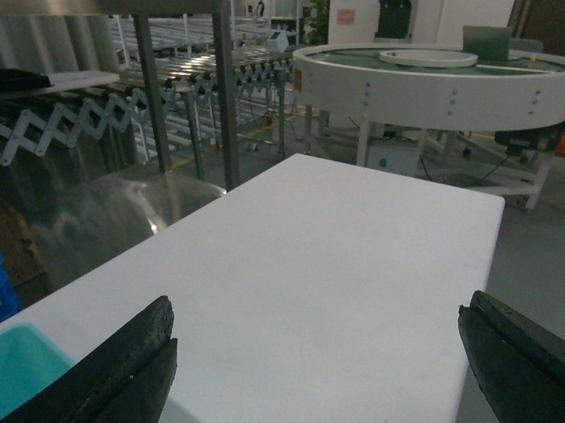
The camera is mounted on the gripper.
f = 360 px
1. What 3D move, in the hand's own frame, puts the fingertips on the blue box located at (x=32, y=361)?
225 millimeters to the left, then 185 millimeters down, then 124 millimeters forward
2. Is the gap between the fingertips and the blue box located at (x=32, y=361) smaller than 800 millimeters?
yes
